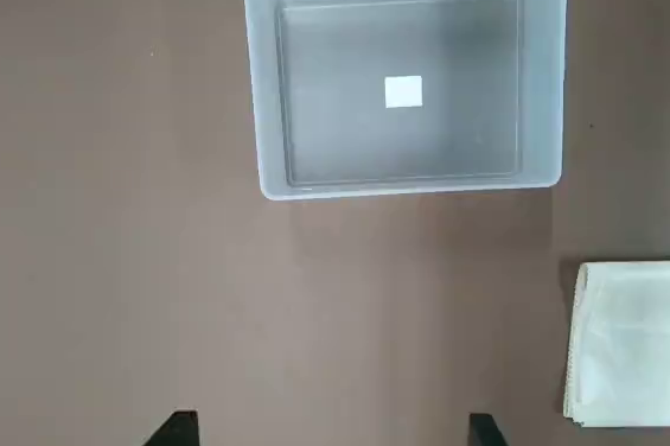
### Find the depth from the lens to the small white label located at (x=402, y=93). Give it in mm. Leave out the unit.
569

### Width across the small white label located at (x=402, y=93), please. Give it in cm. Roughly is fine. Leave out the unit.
4

